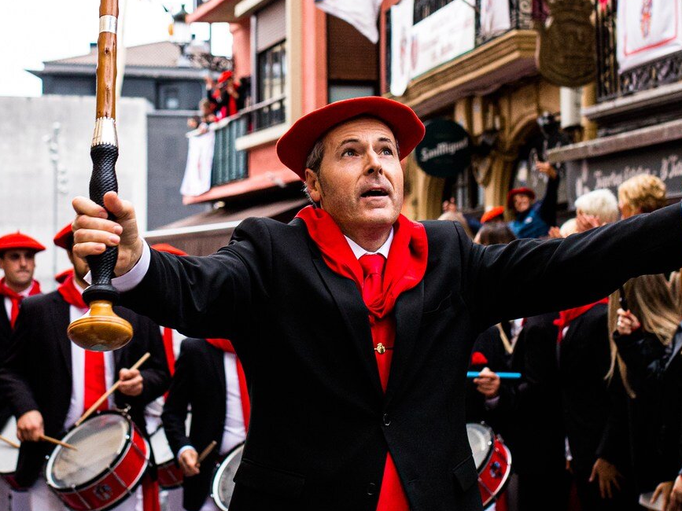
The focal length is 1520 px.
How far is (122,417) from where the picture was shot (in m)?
8.04

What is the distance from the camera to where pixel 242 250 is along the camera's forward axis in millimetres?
4247

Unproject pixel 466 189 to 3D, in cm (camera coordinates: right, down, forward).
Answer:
(180, -96, 2177)

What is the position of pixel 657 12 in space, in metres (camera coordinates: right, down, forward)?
(3.00, -2.31, 14.43)

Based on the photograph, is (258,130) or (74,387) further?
(258,130)

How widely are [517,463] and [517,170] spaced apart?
443 inches

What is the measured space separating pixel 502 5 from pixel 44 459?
11058mm

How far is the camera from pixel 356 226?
169 inches

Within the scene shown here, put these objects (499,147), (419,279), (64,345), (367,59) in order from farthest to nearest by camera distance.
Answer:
1. (367,59)
2. (499,147)
3. (64,345)
4. (419,279)

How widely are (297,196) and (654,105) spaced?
13317 mm

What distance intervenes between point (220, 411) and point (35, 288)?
2907 millimetres

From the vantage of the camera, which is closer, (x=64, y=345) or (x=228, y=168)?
(x=64, y=345)

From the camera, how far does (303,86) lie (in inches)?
1042

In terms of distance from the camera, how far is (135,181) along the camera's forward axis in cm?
4414

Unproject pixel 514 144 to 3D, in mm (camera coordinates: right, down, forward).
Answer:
(2219, -1433, 19498)

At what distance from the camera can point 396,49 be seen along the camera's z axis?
2198 cm

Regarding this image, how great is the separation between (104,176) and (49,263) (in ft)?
154

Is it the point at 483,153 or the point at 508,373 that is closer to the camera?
the point at 508,373

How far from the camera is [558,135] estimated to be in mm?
17789

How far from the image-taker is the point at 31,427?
818 cm

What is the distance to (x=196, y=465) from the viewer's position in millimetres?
8728

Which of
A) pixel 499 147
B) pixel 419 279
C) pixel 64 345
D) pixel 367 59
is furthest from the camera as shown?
pixel 367 59

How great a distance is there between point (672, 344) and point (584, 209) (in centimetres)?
135
